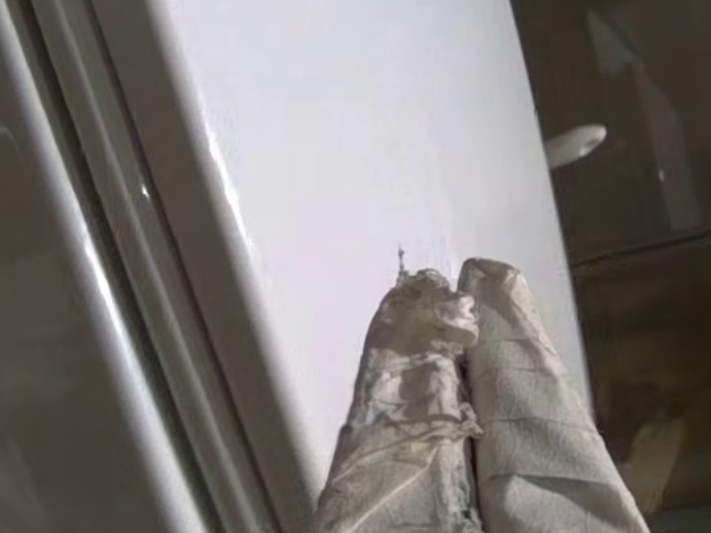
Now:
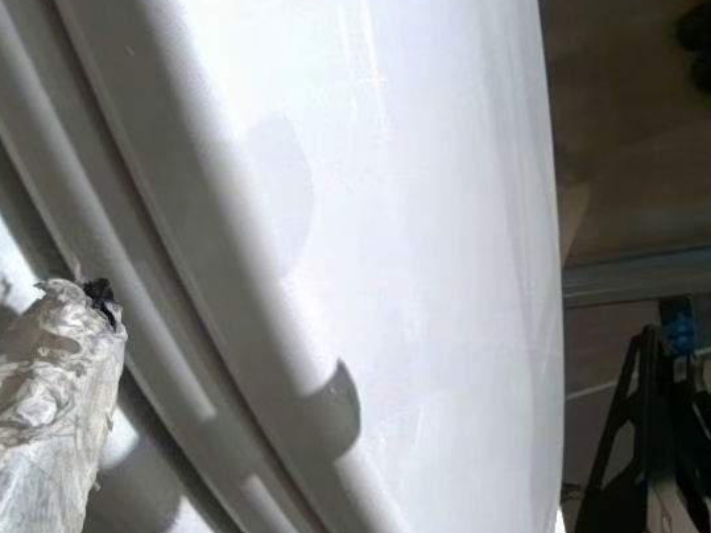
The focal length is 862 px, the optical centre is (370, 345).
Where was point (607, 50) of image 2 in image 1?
[689, 301]
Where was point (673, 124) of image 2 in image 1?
out of view
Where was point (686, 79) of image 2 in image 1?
out of view
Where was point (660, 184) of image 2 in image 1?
out of view
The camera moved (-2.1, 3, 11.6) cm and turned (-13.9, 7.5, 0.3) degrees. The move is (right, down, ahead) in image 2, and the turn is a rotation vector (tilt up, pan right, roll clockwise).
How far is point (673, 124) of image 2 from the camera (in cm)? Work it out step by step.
In image 1: out of view, so can't triangulate
Depth by eye ≈ 140.1 cm
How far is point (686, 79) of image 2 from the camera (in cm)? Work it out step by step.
In image 1: out of view, so can't triangulate
Depth by eye ≈ 136.8 cm
